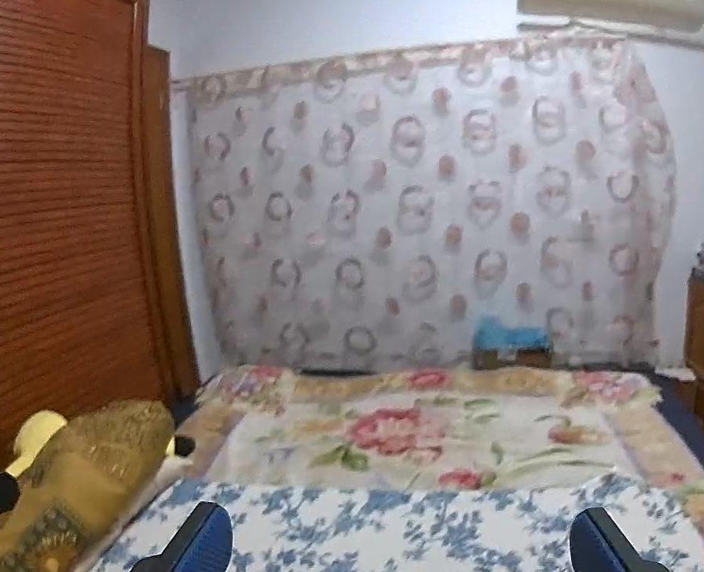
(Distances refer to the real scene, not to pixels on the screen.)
The estimated distance from point (486, 396) to point (98, 566) is 1.1 meters.
Given point (486, 396) and point (690, 319), the farther one from the lens is point (690, 319).
Point (371, 270) has a depth from the camera of 2.2 meters.
The picture puts point (688, 214) at a depth of 1.8 meters.
The depth of point (98, 566) is 0.3 meters.
From where the picture was taken, point (217, 76) is about 2.2 meters away.
From where the picture was taken, point (354, 15) is about 2.0 meters away.
